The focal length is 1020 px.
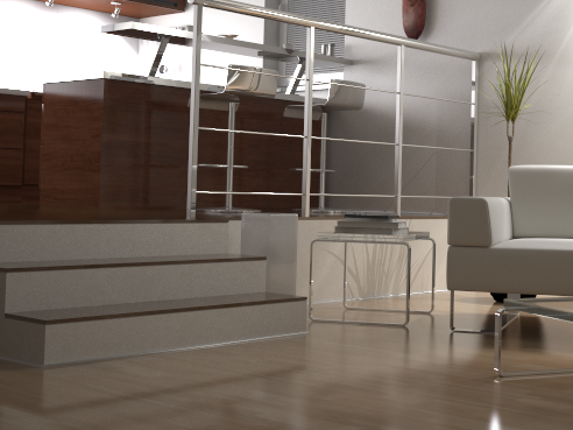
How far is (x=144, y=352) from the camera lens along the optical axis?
370 centimetres

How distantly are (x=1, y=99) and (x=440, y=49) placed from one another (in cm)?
320

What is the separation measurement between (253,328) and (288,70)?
160 inches

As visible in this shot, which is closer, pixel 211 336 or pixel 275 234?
pixel 211 336

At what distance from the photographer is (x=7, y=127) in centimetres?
743

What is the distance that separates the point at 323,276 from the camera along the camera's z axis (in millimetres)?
5428

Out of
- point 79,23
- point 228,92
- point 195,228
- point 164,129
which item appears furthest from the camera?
point 79,23

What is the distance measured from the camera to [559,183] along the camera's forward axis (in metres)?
4.70

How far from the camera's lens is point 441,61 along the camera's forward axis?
6603 mm

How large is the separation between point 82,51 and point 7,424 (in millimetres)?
6290

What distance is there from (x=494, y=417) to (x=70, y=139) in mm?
4045

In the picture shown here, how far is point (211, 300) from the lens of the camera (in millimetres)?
4098

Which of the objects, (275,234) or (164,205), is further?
(164,205)

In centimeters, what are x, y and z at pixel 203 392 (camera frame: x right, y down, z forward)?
(-24, 51, 304)

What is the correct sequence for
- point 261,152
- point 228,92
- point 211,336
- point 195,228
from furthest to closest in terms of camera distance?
point 261,152, point 228,92, point 195,228, point 211,336

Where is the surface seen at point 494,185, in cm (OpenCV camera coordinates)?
(130, -18, 631)

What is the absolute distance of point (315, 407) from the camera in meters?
2.84

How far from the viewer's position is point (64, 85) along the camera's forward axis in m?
6.24

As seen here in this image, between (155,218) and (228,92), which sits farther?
(228,92)

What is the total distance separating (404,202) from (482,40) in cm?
122

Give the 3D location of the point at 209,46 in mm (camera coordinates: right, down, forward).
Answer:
(-485, -1066, 6457)

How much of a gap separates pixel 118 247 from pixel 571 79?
10.0 feet

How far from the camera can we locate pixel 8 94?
745 cm
